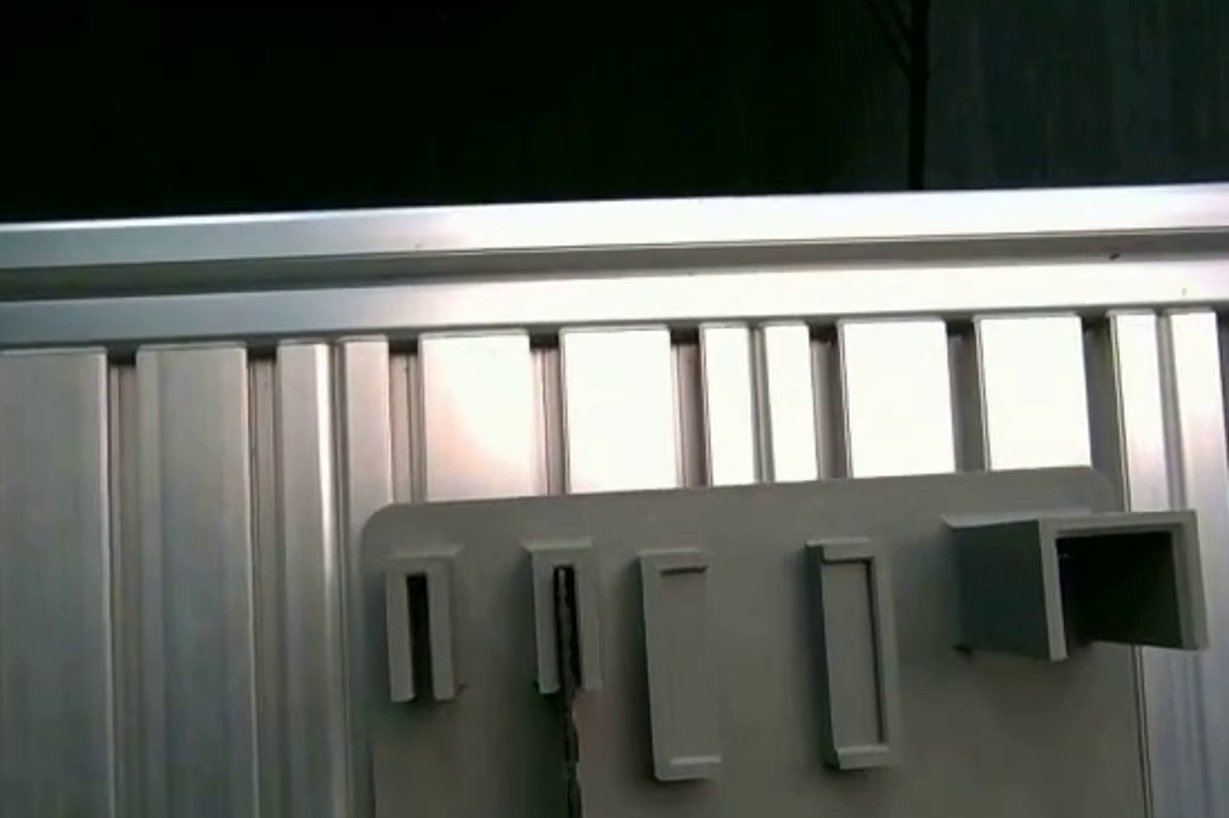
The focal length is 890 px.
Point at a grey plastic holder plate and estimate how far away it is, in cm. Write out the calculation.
Pixel: (1013, 774)
Opposite edges: (377, 785), (1138, 742)
Size in the image = sqrt((1138 - 377)**2 + (785 - 742)**2) = 762 px
True size ~ 21.0 cm
Distance = focal length * true size / size in the image = 890 * 21.0 / 762 = 24.5 cm
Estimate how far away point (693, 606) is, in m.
0.23
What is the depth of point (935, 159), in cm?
106.6
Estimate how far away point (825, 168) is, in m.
1.07
